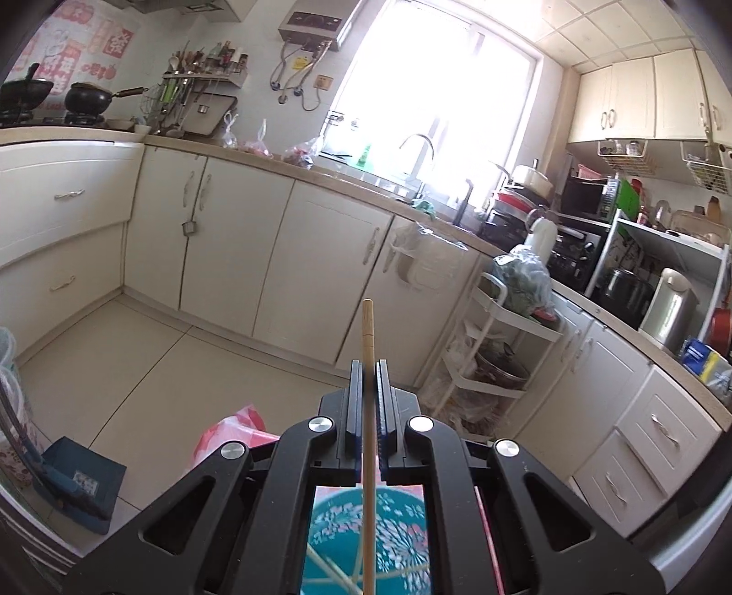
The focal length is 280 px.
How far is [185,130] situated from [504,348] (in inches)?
72.06

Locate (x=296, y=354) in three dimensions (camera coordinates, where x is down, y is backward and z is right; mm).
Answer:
(244, -1152, -285)

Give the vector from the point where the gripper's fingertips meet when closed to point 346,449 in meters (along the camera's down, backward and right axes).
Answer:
(0.009, 0.058, -0.005)

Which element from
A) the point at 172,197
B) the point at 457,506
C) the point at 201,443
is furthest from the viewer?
the point at 172,197

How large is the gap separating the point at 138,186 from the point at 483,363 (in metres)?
1.557

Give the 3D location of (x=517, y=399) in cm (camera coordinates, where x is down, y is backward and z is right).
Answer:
(42.7, -99.2, 64.0)

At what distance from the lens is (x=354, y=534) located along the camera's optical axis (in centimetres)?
18.2

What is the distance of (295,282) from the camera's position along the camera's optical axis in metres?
1.027

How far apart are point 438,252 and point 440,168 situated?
2.808ft

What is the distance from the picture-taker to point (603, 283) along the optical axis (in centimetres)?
89.3

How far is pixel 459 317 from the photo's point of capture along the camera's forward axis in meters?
1.072

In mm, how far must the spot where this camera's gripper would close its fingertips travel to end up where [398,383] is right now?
1150

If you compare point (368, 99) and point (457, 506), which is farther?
point (368, 99)

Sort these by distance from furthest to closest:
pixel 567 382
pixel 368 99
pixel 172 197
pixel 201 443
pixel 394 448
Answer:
pixel 368 99 > pixel 172 197 > pixel 567 382 > pixel 201 443 > pixel 394 448

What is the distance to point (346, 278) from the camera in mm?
1024

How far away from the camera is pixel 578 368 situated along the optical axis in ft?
2.469

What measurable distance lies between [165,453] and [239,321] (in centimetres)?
63.3

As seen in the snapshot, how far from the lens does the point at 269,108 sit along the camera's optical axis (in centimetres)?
120.7

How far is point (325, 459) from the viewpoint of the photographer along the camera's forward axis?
68 millimetres

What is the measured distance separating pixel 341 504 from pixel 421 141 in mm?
1621

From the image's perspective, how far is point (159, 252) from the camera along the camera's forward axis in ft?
3.107

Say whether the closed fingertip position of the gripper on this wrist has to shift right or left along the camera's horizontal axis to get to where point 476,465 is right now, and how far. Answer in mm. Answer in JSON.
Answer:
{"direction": "right", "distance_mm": 31}

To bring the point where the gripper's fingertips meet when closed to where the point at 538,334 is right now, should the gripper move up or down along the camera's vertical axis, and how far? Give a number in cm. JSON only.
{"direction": "down", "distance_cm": 9.8}

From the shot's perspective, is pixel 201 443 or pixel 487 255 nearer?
pixel 201 443

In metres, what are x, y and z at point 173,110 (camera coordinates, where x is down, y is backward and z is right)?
(-1.028, -1.021, -1.052)

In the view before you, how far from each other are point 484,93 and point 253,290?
1700 millimetres

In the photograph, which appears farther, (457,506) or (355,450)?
(355,450)
